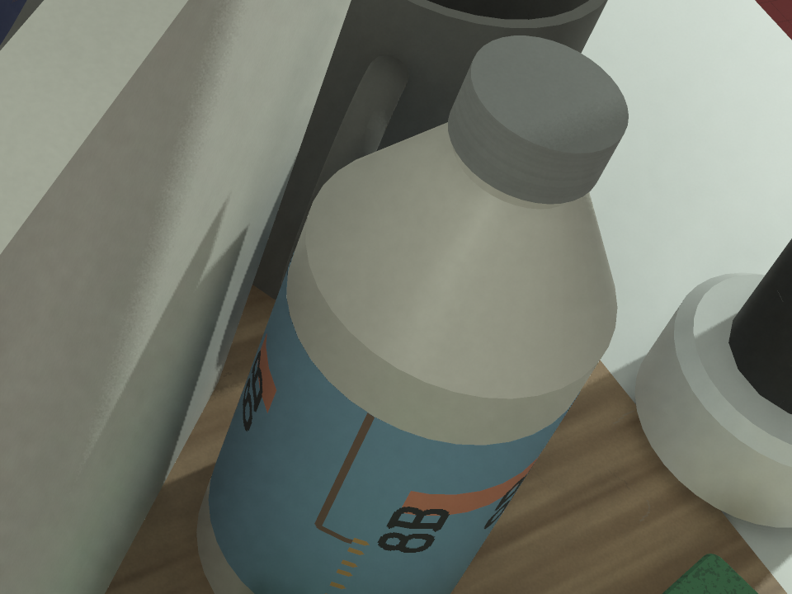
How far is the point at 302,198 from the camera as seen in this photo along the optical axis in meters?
0.404

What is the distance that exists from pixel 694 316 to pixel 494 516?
0.120 m

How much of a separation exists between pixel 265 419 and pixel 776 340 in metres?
0.152

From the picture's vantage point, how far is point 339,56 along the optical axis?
37.0 cm

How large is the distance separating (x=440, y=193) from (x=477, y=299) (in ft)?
0.067

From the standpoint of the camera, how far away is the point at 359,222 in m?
0.290

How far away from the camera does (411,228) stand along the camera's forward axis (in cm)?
28.2

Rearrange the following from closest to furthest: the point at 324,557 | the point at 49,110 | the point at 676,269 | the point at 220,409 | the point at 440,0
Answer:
the point at 49,110 → the point at 324,557 → the point at 220,409 → the point at 440,0 → the point at 676,269

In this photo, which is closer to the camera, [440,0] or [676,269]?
[440,0]

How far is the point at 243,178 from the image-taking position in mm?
270

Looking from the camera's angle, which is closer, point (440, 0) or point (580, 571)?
point (580, 571)

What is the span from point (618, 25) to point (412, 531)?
0.988ft

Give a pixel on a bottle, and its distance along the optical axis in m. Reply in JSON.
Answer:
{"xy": [423, 341], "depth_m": 0.283}

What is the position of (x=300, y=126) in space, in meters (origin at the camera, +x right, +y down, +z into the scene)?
(-0.020, -0.036, 0.326)

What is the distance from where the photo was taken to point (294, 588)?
0.343 meters

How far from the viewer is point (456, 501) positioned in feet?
1.031

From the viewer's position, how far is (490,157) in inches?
10.57

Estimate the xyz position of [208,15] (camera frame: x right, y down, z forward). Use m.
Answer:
(-0.021, -0.032, 0.174)
